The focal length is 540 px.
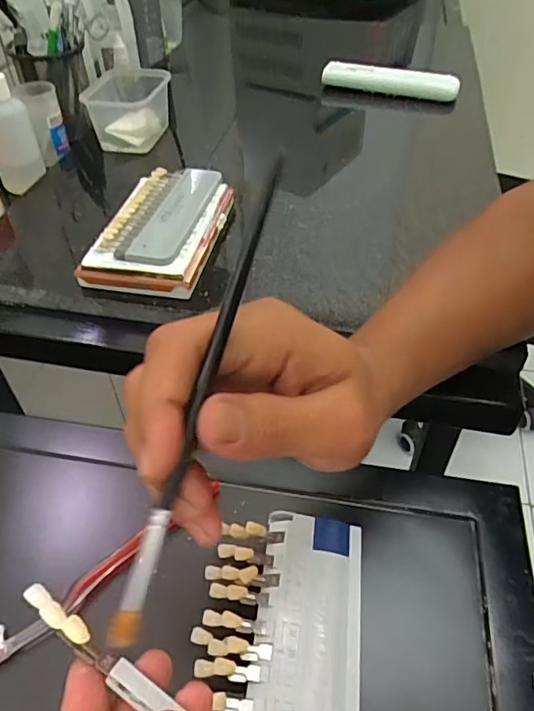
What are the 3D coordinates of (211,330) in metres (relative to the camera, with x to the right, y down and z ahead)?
(-0.020, -0.009, 0.191)

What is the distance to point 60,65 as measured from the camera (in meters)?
0.620

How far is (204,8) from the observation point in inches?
47.15

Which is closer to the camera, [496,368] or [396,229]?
[496,368]

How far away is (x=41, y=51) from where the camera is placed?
60.6 centimetres

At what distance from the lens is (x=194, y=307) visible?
1.390 ft

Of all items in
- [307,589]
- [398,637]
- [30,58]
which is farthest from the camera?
[398,637]

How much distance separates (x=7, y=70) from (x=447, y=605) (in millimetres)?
907

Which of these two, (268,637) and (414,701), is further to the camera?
(414,701)

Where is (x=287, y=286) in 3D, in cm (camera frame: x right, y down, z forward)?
(1.6, -5.6, 43.4)

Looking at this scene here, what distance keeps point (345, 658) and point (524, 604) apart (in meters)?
0.119

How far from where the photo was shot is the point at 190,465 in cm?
19.6

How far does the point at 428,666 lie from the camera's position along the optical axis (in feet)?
2.227

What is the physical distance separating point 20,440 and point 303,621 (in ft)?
0.829

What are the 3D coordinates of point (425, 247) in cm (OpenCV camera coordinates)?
(13.9, -9.5, 47.0)

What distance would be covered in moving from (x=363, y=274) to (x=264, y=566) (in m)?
0.243

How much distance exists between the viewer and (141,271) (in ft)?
1.383

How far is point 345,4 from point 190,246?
103.2 cm

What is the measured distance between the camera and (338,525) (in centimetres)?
34.6

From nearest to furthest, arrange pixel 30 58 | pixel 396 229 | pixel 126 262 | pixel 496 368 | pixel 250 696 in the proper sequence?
pixel 250 696 → pixel 496 368 → pixel 126 262 → pixel 396 229 → pixel 30 58

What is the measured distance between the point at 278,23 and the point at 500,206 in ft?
3.501

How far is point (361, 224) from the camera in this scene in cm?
51.0

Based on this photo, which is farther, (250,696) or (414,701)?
(414,701)
